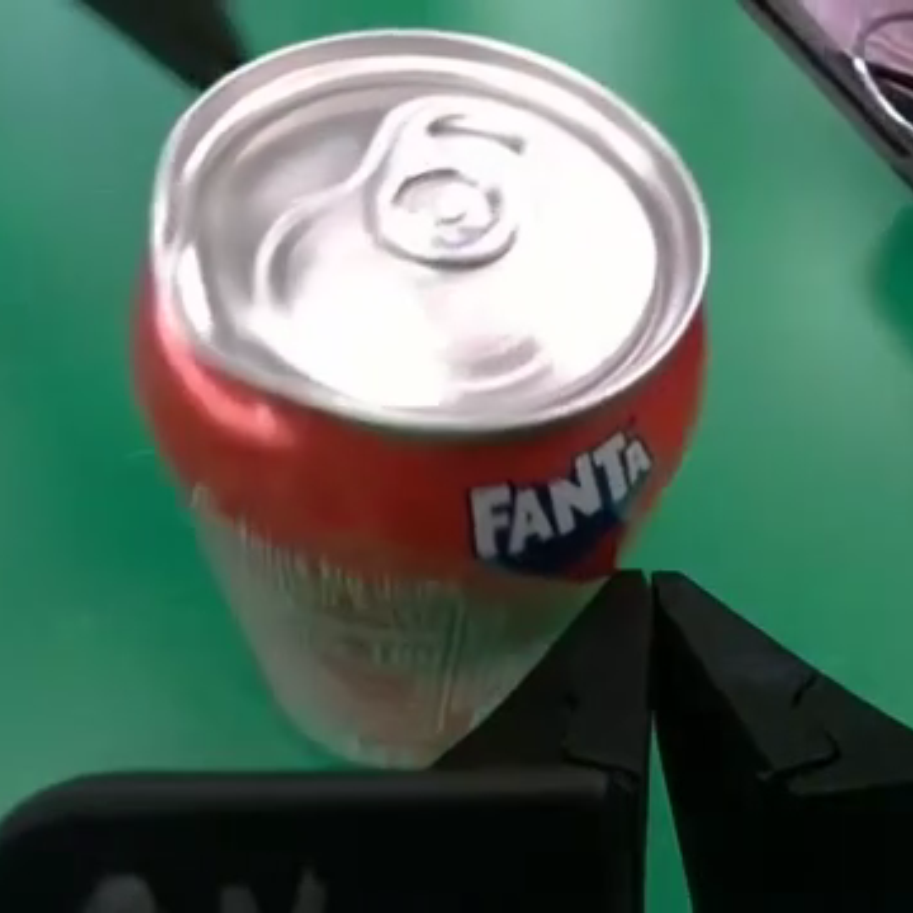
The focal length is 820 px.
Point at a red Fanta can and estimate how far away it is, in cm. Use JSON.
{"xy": [417, 338], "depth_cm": 8.2}
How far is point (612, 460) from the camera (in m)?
0.088
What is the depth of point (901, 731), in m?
0.064
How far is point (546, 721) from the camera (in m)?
0.066
